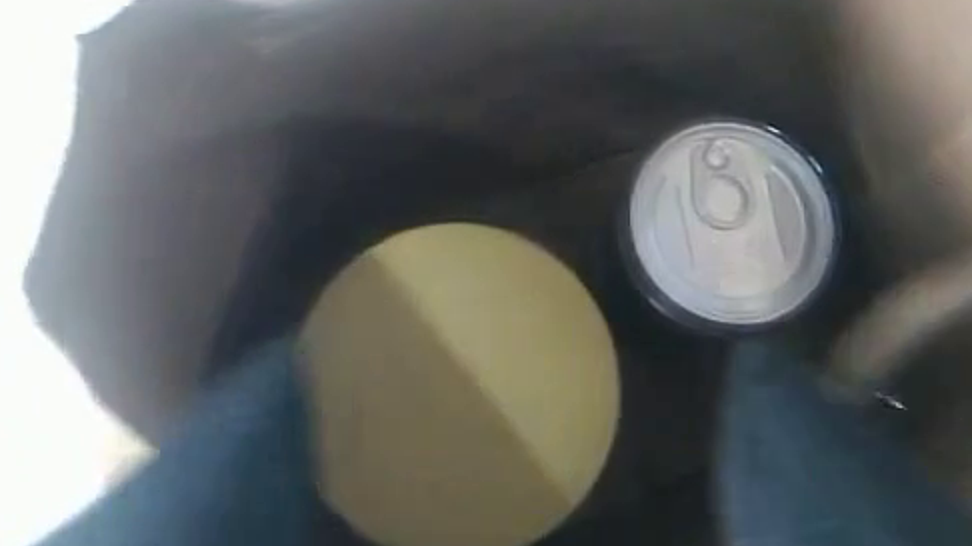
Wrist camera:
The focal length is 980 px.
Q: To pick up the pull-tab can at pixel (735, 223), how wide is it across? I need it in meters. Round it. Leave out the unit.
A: 0.07
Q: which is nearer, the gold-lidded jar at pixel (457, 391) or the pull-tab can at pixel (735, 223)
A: gold-lidded jar
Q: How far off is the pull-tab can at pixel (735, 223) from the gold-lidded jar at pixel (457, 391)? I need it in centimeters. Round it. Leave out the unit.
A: 11
